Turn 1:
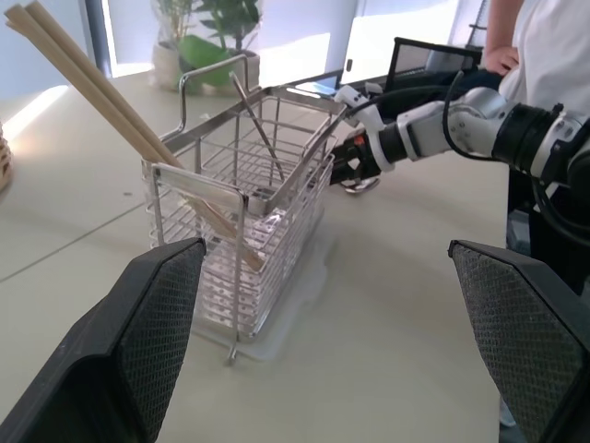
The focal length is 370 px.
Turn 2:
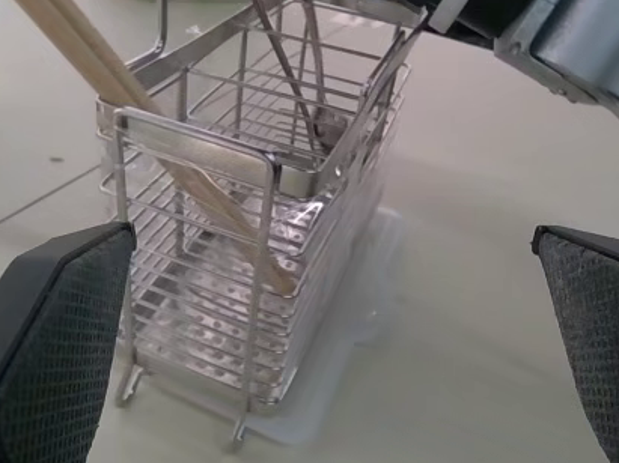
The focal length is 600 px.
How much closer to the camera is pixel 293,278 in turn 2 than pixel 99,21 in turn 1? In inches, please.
26.4 inches.

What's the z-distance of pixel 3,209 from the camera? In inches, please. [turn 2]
14.1 inches.

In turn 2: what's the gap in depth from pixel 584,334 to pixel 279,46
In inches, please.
8.1 inches.

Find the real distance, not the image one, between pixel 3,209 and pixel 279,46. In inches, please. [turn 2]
8.0 inches.

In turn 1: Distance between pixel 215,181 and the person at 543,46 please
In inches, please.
31.7 inches.

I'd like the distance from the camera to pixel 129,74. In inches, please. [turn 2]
7.8 inches.

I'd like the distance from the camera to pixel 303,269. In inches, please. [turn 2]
9.5 inches.

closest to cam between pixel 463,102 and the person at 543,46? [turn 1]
Pixel 463,102.

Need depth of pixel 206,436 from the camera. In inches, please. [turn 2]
10.2 inches.

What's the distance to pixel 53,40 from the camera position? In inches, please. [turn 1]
6.7 inches.

